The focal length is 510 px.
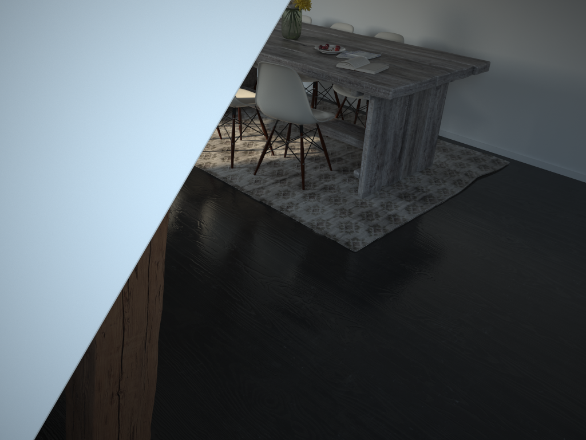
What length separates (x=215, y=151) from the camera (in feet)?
12.5

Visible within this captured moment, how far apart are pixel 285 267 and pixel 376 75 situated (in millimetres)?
1199

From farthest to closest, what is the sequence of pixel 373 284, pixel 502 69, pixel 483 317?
pixel 502 69
pixel 373 284
pixel 483 317

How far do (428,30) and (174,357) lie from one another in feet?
11.1

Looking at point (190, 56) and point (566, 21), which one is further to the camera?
point (566, 21)

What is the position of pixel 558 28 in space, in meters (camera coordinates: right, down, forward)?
(1.81, -1.30, 3.46)

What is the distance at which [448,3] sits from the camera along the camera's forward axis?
3.94 m

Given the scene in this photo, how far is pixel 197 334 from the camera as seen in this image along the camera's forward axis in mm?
2100

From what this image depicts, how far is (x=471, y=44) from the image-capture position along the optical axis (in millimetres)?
3921

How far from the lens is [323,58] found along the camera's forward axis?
10.4 ft

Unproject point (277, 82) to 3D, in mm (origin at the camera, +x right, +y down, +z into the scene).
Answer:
(-90, -815, 3005)

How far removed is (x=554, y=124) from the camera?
3674 mm

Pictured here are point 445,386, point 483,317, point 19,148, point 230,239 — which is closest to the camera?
point 19,148

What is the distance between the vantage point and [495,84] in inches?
153

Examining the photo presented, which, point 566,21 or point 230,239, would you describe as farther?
point 566,21

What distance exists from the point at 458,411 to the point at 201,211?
1799 mm

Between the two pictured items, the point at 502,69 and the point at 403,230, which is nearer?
the point at 403,230

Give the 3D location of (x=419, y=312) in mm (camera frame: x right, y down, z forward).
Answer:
(570, 418, 2294)

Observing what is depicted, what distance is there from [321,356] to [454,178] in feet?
6.60

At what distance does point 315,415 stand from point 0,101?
68.5 inches

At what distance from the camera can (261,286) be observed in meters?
2.41

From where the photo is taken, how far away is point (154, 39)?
254mm

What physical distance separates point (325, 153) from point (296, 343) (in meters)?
1.73
